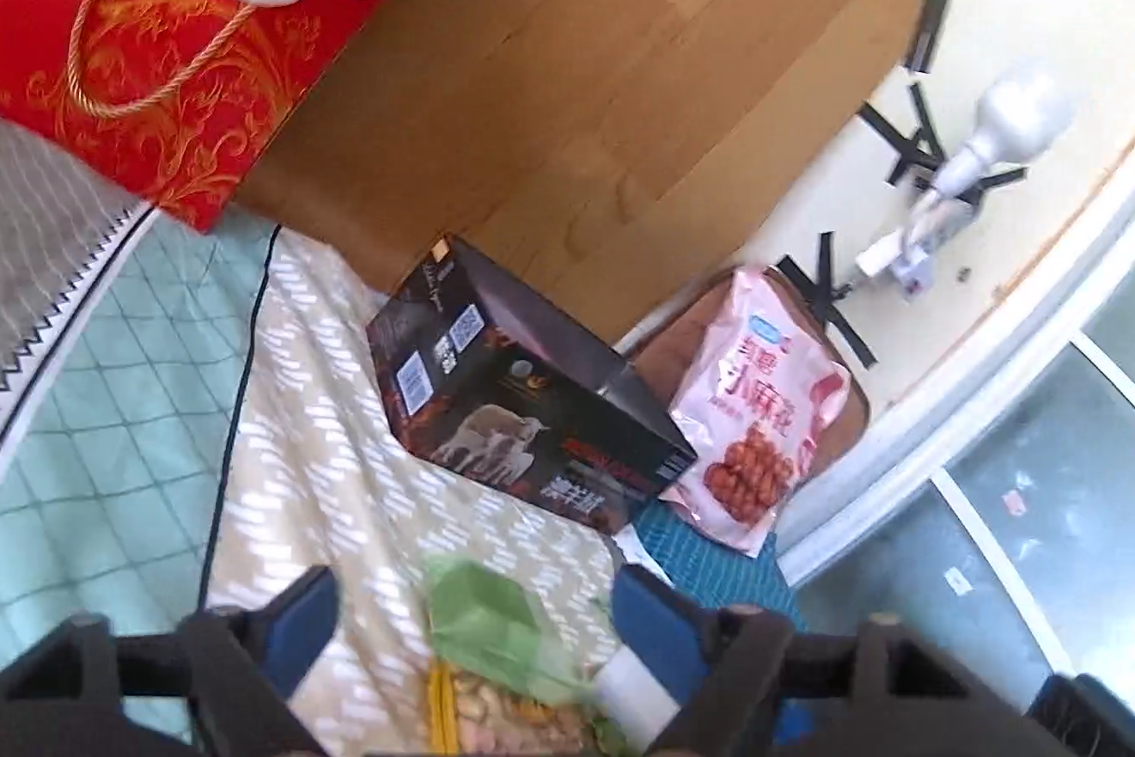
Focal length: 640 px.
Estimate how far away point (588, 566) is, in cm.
38.9
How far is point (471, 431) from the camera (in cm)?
34.2
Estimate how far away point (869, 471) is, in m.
0.734
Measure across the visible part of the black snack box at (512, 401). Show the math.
Real span ≈ 21.9 cm
Edge pixels: (386, 304), (644, 503)
Apparent span = √((644 - 386)² + (503 - 304)²) = 326 px
